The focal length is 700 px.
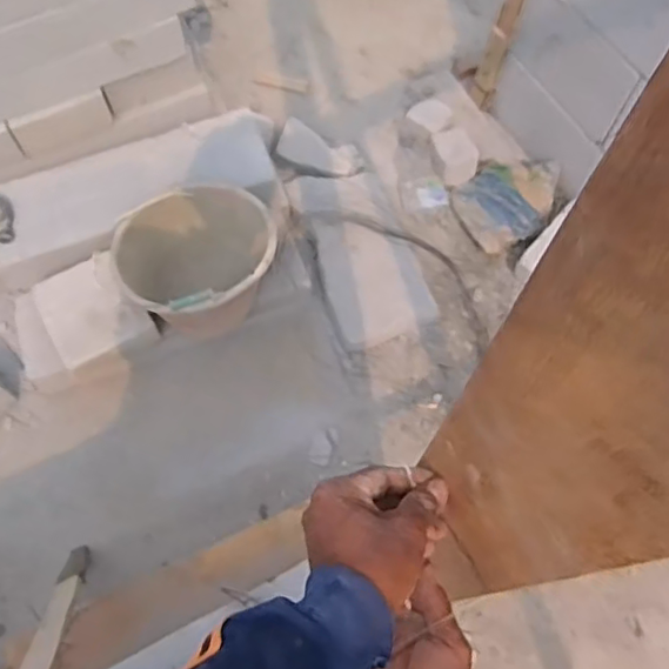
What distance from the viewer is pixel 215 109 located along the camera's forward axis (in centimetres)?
158.5

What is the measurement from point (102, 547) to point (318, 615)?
3.548 feet

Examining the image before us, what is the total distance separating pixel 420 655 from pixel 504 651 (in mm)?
896

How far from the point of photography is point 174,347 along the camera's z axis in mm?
1434

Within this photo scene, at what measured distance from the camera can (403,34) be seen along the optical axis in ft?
6.17

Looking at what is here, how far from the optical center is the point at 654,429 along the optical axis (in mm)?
238

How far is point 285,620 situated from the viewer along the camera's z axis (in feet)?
1.26

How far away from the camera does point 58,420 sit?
144.1cm

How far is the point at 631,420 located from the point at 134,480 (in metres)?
1.28

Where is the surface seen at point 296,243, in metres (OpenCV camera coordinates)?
(-0.096, -0.203, 1.537)

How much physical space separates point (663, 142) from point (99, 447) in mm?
1409

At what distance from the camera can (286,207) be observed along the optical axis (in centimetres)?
152.2

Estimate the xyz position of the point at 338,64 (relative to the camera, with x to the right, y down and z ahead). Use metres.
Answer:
(-0.006, -0.721, 1.841)

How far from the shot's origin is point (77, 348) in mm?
1312

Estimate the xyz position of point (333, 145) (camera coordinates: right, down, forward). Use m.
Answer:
(-0.018, -0.473, 1.727)

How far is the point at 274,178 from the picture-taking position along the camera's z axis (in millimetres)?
1495
